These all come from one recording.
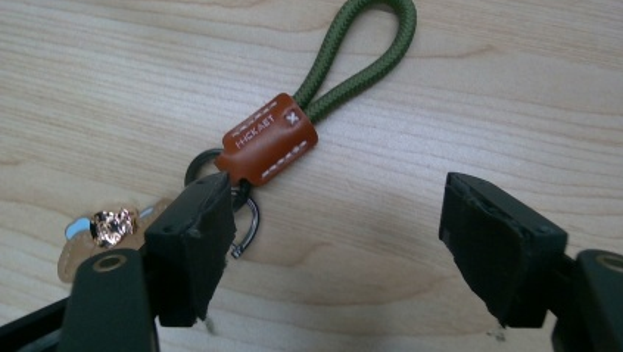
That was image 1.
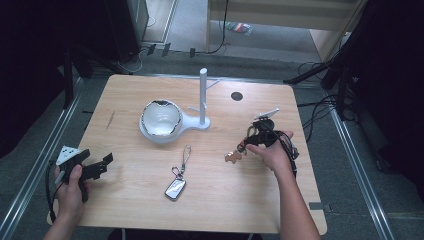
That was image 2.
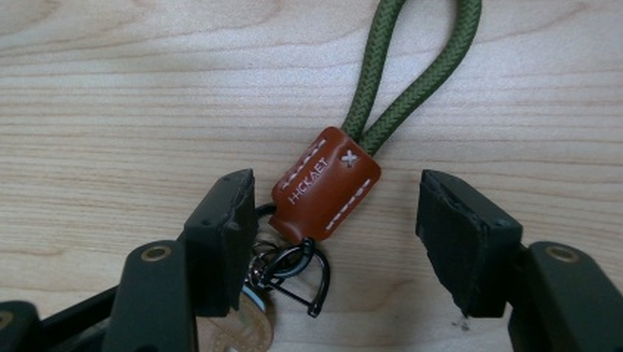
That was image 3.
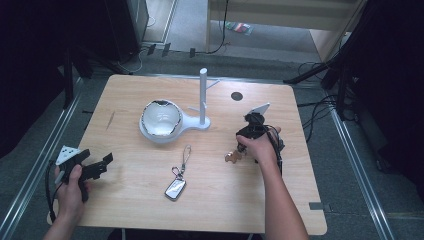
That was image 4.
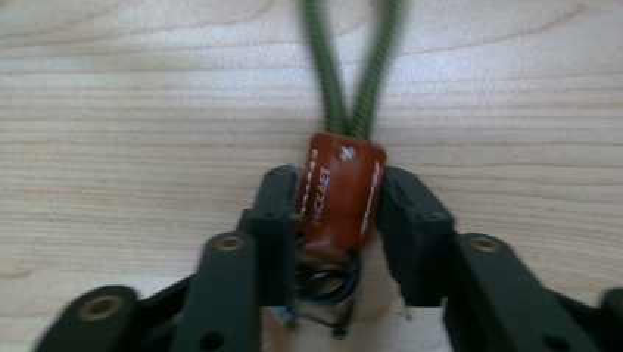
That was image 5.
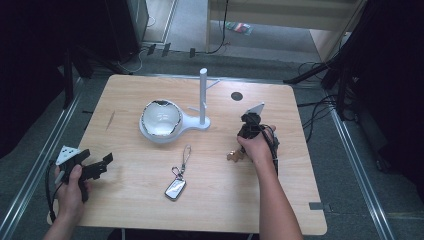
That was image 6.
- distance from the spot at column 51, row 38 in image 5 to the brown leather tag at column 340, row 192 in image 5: 11 cm
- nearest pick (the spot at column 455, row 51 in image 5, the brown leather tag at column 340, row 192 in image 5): the brown leather tag at column 340, row 192 in image 5
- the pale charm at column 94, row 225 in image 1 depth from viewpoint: 13 cm
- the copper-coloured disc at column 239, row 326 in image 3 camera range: 12 cm
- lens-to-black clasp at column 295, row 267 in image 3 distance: 11 cm
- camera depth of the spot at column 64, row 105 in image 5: 11 cm
